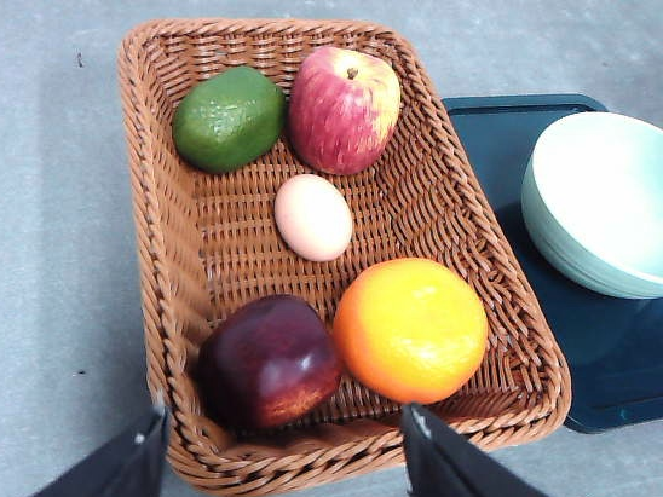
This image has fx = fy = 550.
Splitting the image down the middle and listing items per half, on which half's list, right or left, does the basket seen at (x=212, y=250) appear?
Left

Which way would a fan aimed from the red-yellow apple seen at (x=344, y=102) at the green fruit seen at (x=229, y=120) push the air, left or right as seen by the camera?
Left

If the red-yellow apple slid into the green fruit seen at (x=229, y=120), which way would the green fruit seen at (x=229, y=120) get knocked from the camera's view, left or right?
Left

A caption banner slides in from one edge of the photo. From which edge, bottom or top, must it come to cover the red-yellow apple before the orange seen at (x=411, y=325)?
Top

